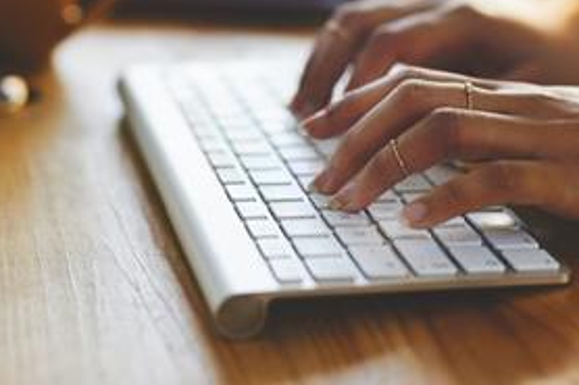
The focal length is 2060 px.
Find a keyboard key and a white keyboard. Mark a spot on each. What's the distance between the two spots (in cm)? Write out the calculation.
Keyboard key: at (425, 259), depth ≈ 81.0 cm
White keyboard: at (288, 221), depth ≈ 83.6 cm
Offset across the image ≈ 5.7 cm
Depth offset = 83.6 - 81.0 = 2.6 cm
Straight-line distance = √(offset across the image² + depth offset²) = √(5.7² + 2.6²) = 6.3 cm
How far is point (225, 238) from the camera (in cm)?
81.8
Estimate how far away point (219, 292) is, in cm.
78.1
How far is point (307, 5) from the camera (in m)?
1.213
